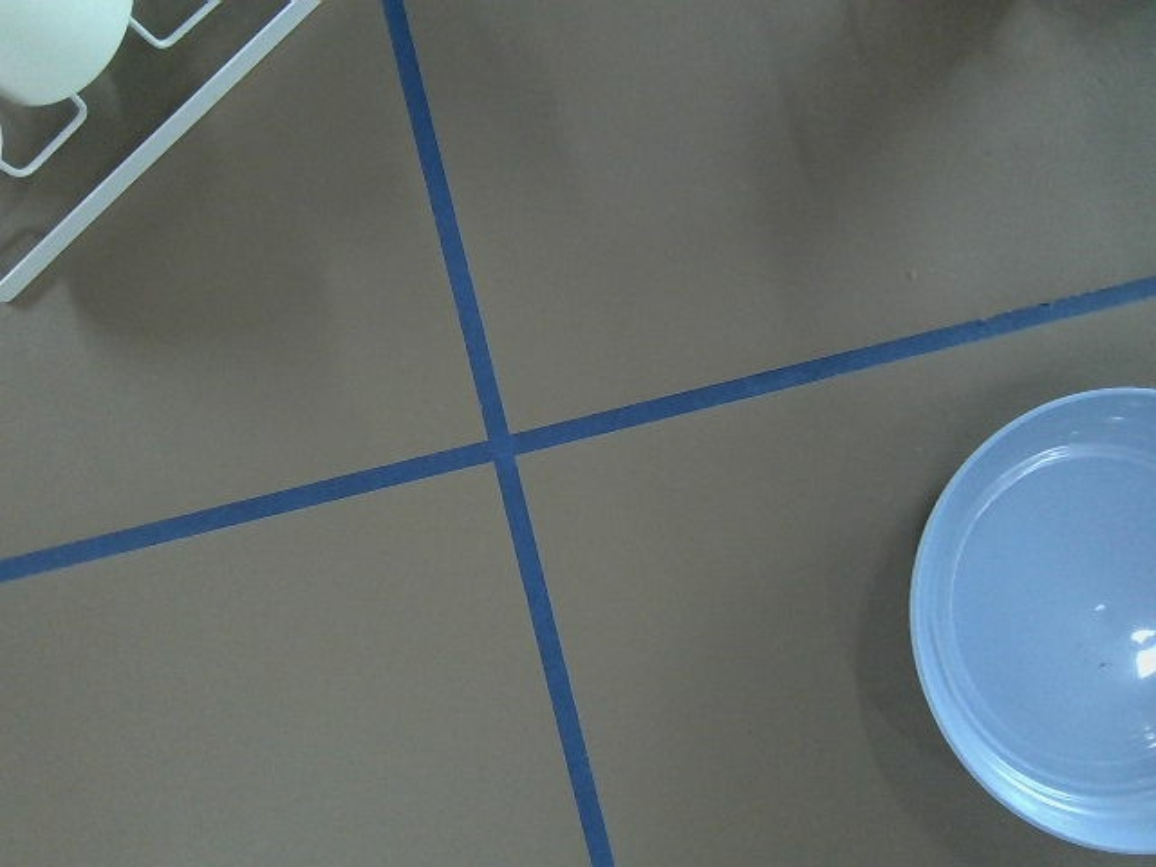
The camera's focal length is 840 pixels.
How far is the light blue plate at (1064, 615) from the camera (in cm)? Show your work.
True size: about 18.2 cm
Edge pixels: (1032, 410), (1032, 824)
Size in pixels = 824 - 410 = 414 px
Distance from the camera = focal length * true size / size in pixels = 840 * 18.2 / 414 = 36.9 cm
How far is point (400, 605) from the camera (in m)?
0.38
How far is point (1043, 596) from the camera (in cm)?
38.7
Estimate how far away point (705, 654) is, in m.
0.38
